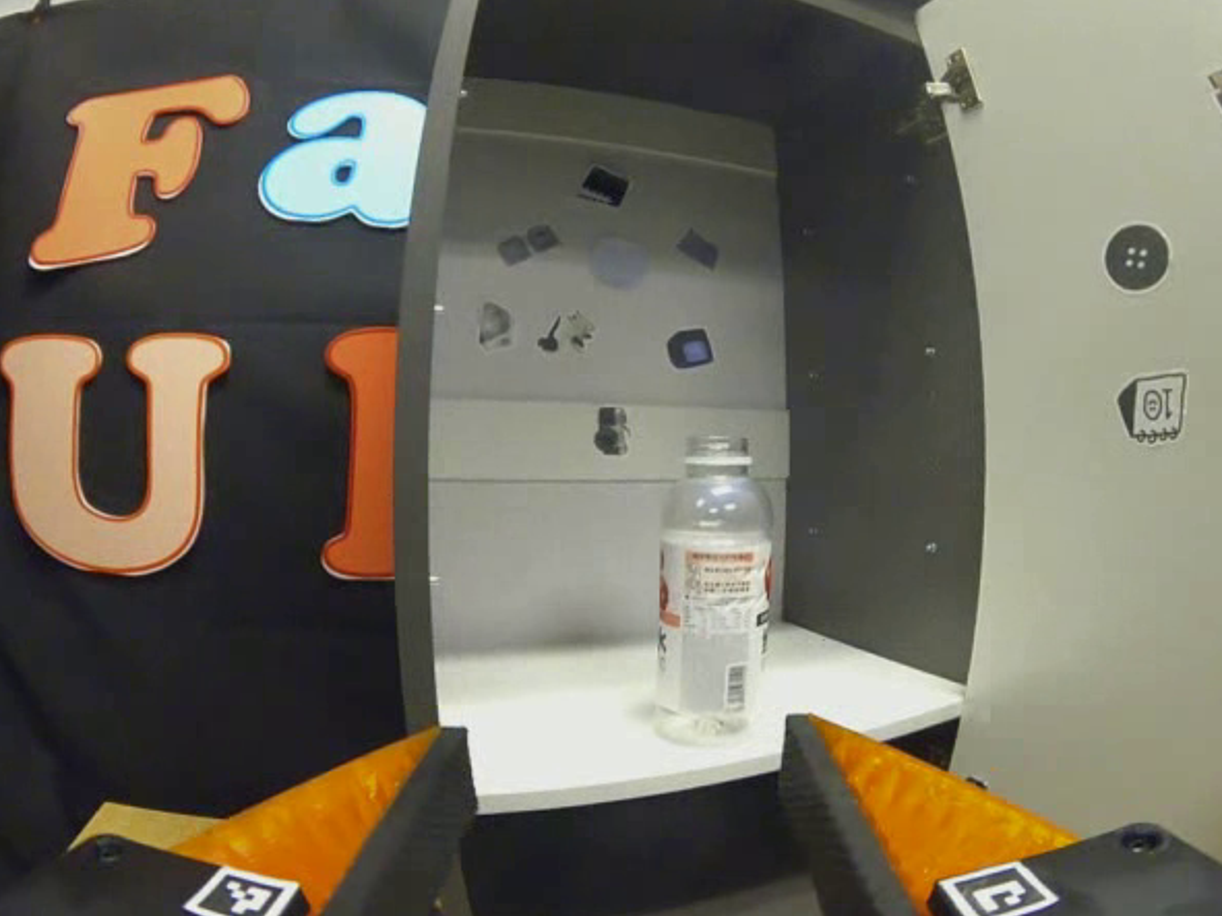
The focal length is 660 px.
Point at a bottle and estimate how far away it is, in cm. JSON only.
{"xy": [714, 513], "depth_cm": 35.3}
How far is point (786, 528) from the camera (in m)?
0.65
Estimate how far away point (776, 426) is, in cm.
64.6
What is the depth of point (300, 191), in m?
0.69
